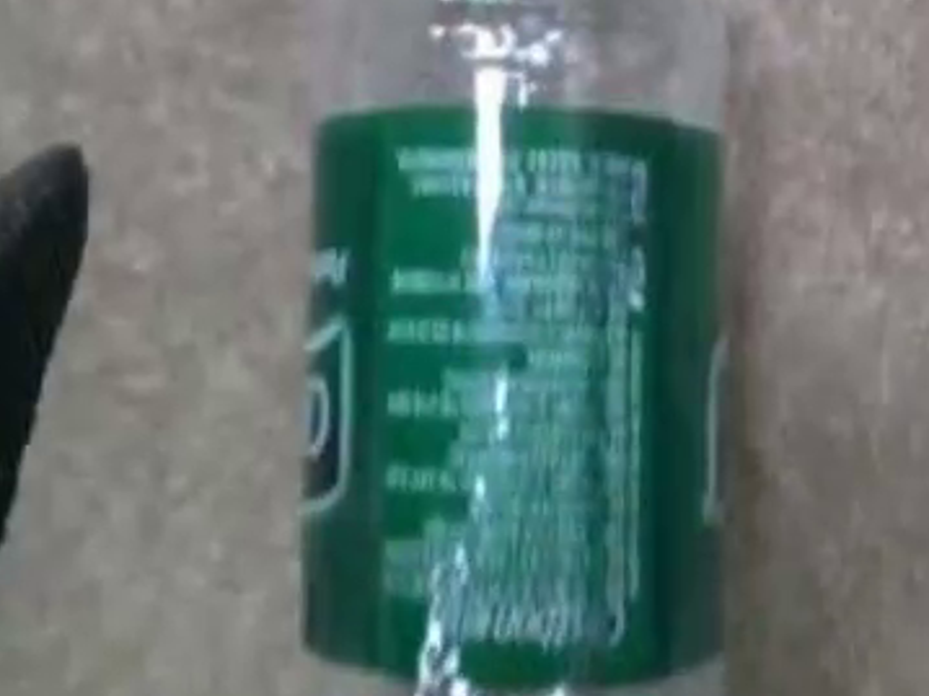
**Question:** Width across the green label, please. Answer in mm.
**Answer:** 56 mm

